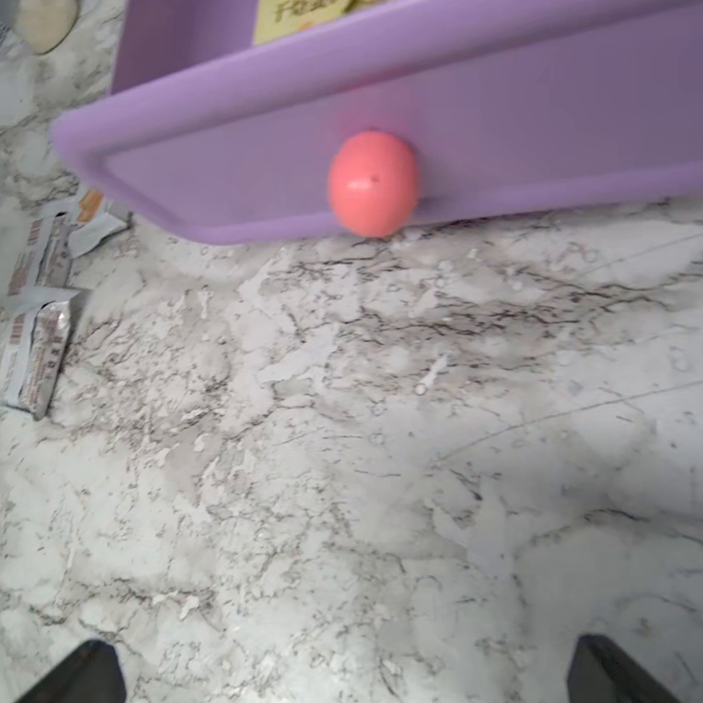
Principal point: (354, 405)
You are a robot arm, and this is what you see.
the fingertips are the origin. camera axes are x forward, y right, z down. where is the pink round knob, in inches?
(1.0, 0.3, -3.9)
